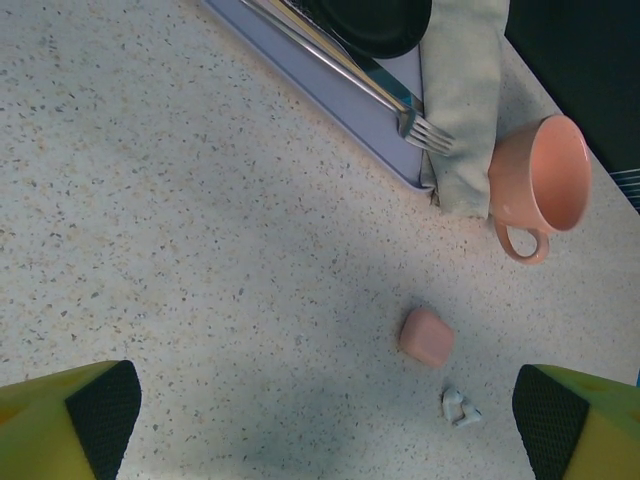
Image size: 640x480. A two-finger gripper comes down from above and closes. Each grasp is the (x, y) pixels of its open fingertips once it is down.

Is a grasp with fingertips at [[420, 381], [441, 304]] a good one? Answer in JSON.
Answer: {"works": true}

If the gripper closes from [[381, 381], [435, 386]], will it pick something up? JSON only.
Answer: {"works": false, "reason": "misses"}

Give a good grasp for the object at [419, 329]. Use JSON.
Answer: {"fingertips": [[408, 368], [433, 306]]}

